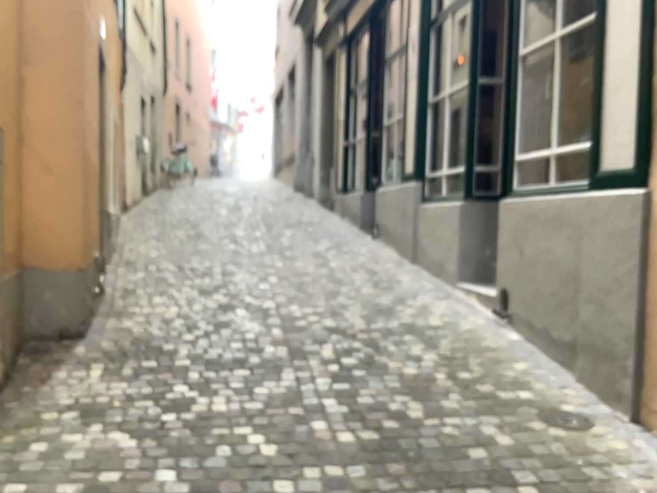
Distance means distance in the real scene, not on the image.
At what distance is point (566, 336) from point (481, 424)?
3.52 ft

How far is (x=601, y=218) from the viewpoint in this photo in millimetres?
3827

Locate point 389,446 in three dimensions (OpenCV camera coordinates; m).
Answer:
(0.28, 0.90, 3.18)

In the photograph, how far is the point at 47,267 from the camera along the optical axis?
14.8 ft

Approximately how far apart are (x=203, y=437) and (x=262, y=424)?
1.02ft

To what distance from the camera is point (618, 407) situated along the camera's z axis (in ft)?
12.0

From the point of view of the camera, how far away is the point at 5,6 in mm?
3678

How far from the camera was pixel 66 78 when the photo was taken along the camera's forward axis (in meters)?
4.49

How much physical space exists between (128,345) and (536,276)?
2.68m

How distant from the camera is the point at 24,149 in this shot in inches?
174

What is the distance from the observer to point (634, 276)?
358 cm

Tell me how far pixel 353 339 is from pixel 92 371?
1683mm

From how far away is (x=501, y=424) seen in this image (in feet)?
11.3

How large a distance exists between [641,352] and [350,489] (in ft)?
5.50

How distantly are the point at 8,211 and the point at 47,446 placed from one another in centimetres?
157

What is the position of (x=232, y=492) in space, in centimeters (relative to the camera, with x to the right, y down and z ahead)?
(-37, 95, 270)

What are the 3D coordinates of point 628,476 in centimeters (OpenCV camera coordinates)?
(126, 97, 301)

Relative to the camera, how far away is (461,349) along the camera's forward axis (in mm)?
4548
